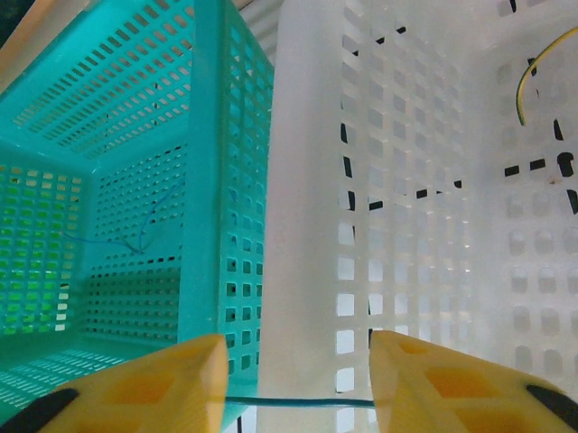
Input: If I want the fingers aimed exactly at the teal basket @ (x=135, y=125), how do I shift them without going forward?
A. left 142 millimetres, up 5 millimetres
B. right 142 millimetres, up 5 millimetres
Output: A.
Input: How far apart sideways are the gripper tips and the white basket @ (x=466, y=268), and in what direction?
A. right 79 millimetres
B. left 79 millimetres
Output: A.
